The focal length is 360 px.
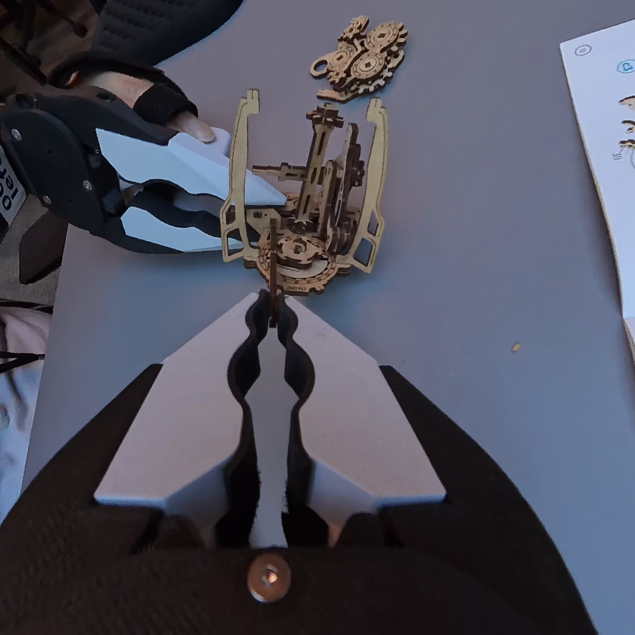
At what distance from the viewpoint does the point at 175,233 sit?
212 millimetres

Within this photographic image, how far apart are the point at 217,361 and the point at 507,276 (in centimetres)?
14.9

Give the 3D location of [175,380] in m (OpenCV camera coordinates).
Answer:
(-0.036, 0.016, 0.086)

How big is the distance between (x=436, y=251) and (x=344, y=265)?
53 millimetres

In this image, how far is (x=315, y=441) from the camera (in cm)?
7.4

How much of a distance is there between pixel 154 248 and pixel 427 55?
0.21 m

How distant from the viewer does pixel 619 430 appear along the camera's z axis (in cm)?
15.4

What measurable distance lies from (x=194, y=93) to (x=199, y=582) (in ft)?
1.18

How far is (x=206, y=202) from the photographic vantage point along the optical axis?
9.00 inches

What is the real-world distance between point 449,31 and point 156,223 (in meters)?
0.21

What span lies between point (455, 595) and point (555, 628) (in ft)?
0.05

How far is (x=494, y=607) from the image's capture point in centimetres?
5.0

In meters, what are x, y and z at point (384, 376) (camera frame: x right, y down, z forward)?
(0.016, 0.015, 0.094)

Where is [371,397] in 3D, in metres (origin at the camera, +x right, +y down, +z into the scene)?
(0.012, 0.019, 0.086)

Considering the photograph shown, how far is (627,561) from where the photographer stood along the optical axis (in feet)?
0.46

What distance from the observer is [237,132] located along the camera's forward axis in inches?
5.94

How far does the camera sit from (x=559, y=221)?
0.18 m

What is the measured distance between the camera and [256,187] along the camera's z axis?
178 mm
